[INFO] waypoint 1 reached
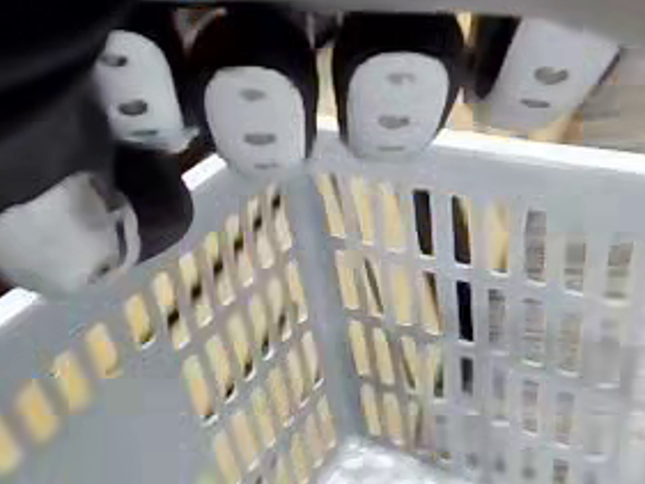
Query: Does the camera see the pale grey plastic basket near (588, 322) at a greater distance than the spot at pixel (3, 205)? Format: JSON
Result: {"estimate": true}
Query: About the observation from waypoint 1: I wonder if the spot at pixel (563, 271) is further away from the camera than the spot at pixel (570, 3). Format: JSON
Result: {"estimate": true}
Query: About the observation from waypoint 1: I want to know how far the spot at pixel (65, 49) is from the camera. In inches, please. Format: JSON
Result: {"estimate_in": 2.4}
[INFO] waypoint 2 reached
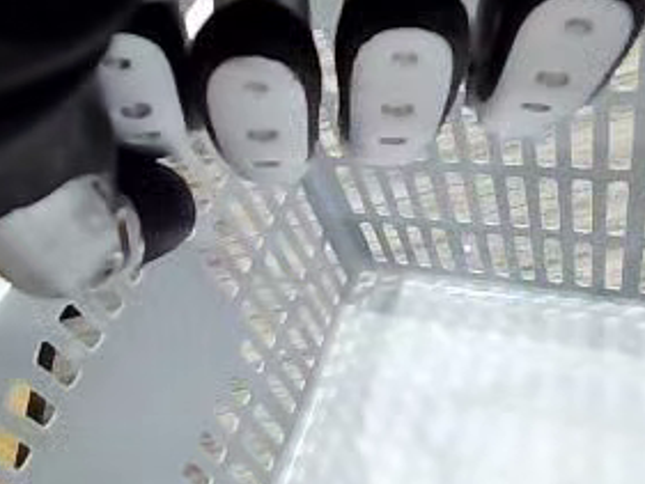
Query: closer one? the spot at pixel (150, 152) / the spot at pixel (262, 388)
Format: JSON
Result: {"estimate": "spot at pixel (150, 152)"}
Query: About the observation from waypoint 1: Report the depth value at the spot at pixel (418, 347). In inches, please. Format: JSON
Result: {"estimate_in": 12.6}
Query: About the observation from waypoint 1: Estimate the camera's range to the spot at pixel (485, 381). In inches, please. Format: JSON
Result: {"estimate_in": 12.1}
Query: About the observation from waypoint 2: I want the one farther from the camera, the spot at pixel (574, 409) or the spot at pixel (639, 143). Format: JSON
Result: {"estimate": "spot at pixel (574, 409)"}
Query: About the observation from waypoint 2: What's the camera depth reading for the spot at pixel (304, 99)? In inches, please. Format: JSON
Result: {"estimate_in": 3.6}
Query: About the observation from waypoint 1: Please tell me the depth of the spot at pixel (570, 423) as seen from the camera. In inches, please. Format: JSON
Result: {"estimate_in": 11.5}
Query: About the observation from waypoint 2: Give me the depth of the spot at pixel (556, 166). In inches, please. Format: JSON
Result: {"estimate_in": 11.5}
